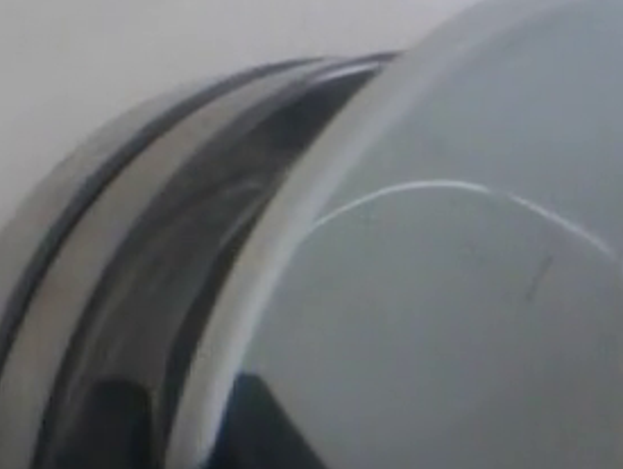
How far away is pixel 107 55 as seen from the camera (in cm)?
22.4

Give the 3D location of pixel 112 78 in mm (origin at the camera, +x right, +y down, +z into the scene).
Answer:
(-41, -32, 224)

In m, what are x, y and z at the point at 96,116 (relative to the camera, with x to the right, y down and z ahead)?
(-0.043, -0.024, 0.222)

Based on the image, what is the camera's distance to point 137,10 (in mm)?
229

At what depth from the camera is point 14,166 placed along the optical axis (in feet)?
0.69

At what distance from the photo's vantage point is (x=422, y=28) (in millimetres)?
277

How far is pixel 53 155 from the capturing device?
21.6cm

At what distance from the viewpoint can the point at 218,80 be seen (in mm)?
238

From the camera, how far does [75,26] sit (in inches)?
8.66

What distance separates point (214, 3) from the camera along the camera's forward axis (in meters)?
0.24

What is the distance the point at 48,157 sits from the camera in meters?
0.21

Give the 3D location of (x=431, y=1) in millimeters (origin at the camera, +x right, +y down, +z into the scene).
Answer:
(29, -57, 279)
